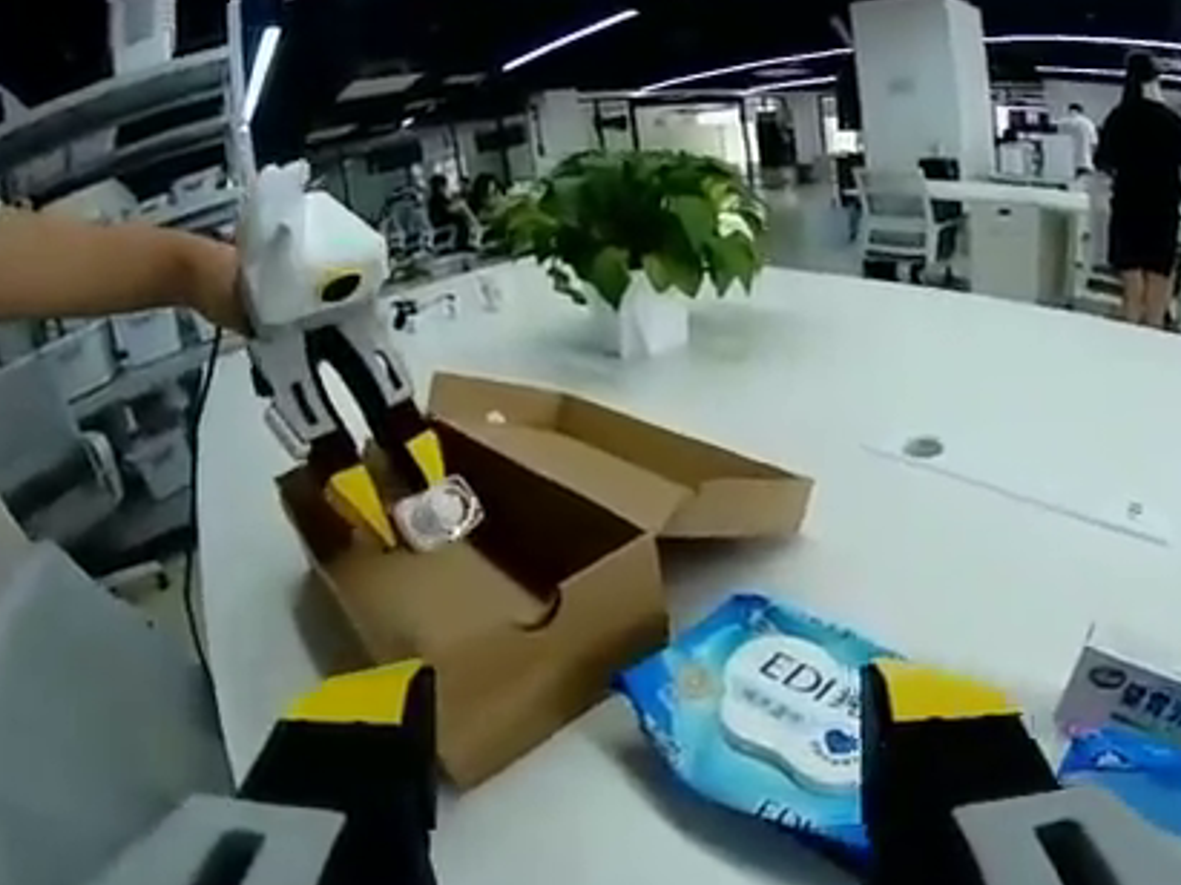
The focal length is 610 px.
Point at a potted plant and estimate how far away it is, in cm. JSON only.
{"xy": [627, 231], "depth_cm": 74.7}
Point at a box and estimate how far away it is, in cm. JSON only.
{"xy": [576, 610], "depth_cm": 28.3}
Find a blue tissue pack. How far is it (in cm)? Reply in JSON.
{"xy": [748, 702], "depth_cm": 25.2}
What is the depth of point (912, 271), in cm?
326.3
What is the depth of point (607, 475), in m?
0.476
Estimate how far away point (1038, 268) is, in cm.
251.8
